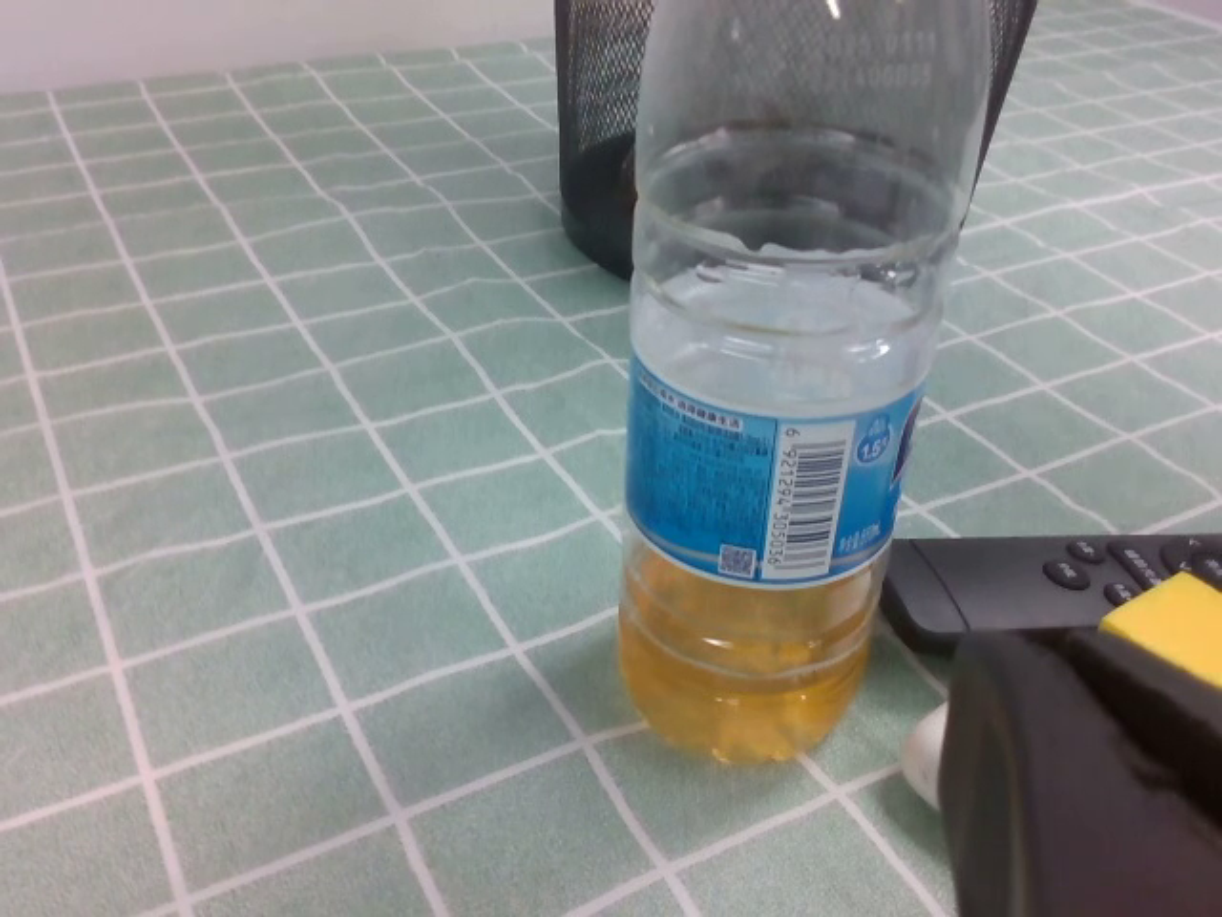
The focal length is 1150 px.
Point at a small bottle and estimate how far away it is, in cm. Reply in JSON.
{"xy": [808, 128], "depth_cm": 19.8}
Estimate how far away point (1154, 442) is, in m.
0.397
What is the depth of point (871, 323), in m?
0.213
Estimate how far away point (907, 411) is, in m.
0.230
